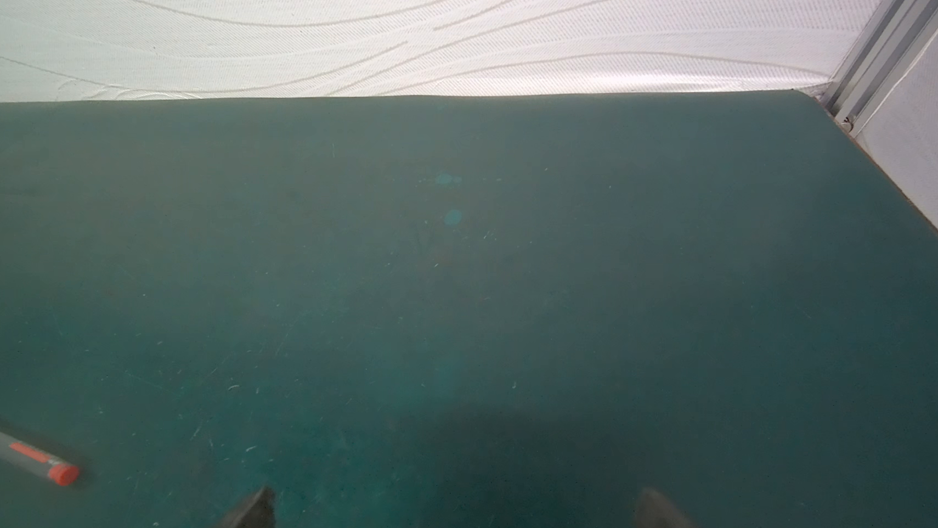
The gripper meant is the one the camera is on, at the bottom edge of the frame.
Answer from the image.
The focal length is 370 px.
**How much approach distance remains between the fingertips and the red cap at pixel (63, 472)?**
62mm forward.

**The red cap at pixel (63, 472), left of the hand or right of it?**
Left!

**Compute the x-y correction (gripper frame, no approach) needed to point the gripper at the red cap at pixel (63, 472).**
186mm left, 60mm down.

